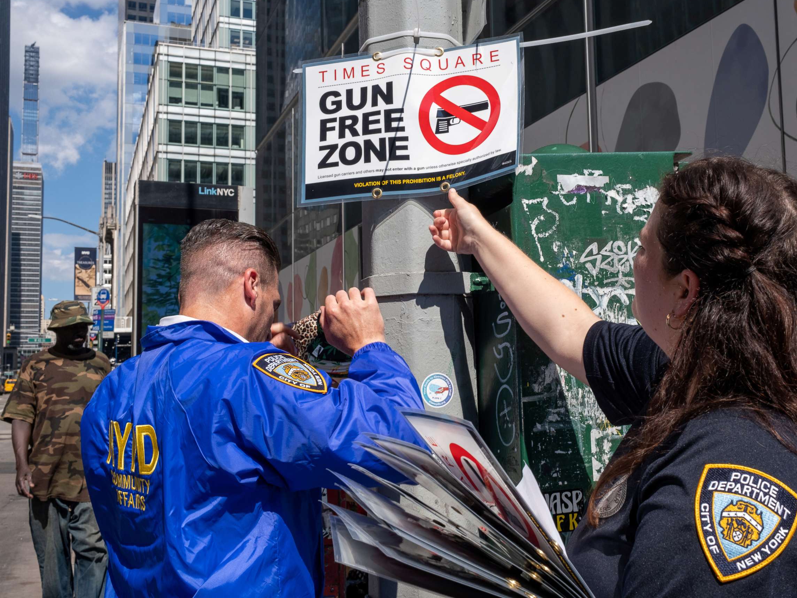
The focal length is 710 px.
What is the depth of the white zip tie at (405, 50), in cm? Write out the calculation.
Edges: (372, 55), (444, 50)
Actual span ≈ 25.2 cm
Span in pixels = √((444 − 372)² + (55 − 50)²) = 72 px
Depth = focal length × actual span ÷ span in pixels = 710 × 25.2 ÷ 72 = 248.5 cm
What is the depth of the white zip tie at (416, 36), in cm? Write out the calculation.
Edges: (359, 50), (461, 43)
Actual span ≈ 35.6 cm
Span in pixels = √((461 − 359)² + (50 − 43)²) = 102 px
Depth = focal length × actual span ÷ span in pixels = 710 × 35.6 ÷ 102 = 247.8 cm
